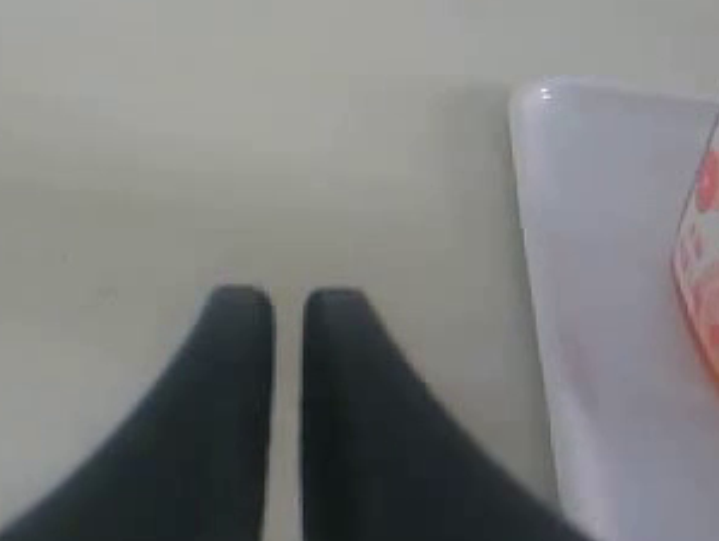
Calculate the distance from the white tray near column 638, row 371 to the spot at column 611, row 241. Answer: 6.5 centimetres
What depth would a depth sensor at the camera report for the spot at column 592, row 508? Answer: 35.2 centimetres
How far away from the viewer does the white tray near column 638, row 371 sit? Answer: 39.8 centimetres
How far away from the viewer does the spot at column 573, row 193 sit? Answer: 46.7 centimetres
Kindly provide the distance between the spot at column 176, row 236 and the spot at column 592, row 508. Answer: 16.4 centimetres
